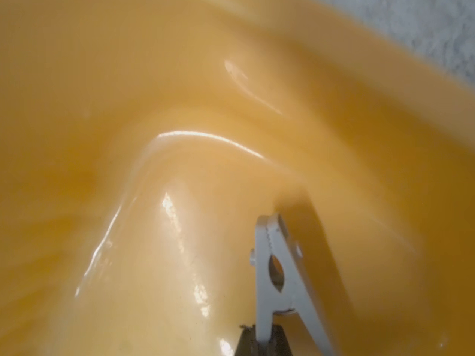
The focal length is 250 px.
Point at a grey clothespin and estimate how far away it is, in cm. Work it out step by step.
Position in the image: (285, 292)
Edges: (256, 311), (313, 290)
Size in pixels = √((313 - 256)² + (311 - 290)²) = 61 px
True size ≈ 2.2 cm
Depth = focal length · true size / size in pixels = 250 · 2.2 / 61 = 9.0 cm
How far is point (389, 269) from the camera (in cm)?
10.2
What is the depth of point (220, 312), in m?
0.101
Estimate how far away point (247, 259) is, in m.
0.097
